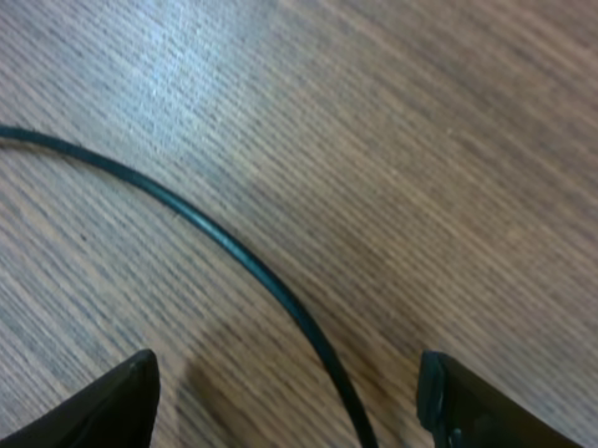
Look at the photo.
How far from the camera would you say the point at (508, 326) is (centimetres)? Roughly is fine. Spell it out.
Ten centimetres

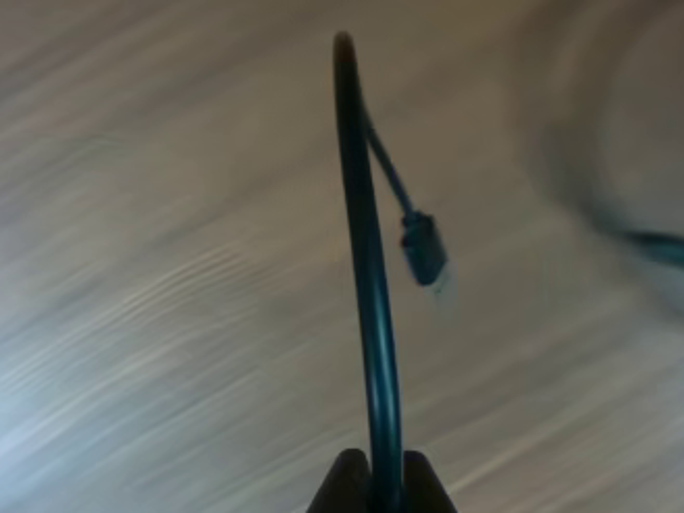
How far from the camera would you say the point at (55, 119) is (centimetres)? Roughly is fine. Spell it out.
Thirty-three centimetres

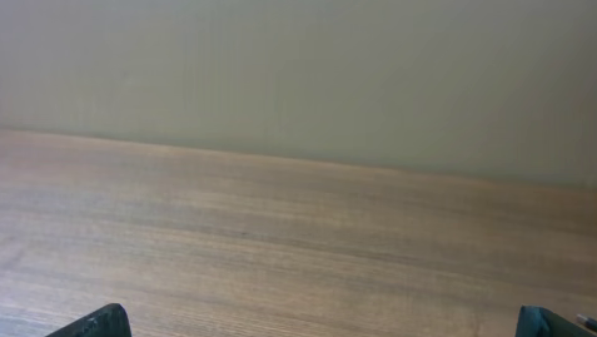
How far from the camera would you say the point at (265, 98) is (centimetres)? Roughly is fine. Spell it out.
Sixty-four centimetres

